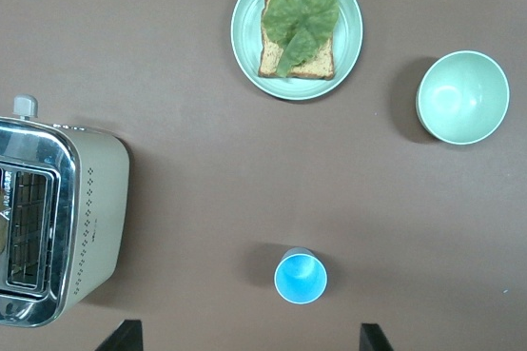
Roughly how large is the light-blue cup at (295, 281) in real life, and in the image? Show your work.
True span ≈ 8.4 cm
Edges: (281, 296), (318, 259)
Span in pixels = sqrt((318 - 281)^2 + (296 - 259)^2) = 52 px
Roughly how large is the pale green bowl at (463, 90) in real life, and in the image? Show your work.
True span ≈ 13.4 cm
Edges: (442, 140), (484, 55)
Span in pixels = sqrt((484 - 442)^2 + (140 - 55)^2) = 95 px
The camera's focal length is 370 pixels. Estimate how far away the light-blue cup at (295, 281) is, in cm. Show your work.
Distance from the camera = focal length * true span / span in pixels = 370 * 8.4 / 52 = 59.8 cm
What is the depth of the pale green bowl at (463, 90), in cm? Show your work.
Distance from the camera = focal length * true span / span in pixels = 370 * 13.4 / 95 = 52.2 cm
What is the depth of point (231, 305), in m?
0.64
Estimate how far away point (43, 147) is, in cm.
41.9
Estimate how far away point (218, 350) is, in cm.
64.6
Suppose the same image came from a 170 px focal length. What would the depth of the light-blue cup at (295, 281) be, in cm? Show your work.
Distance from the camera = focal length * true span / span in pixels = 170 * 8.4 / 52 = 27.5 cm
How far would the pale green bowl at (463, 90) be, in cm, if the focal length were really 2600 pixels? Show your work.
Distance from the camera = focal length * true span / span in pixels = 2600 * 13.4 / 95 = 366.7 cm
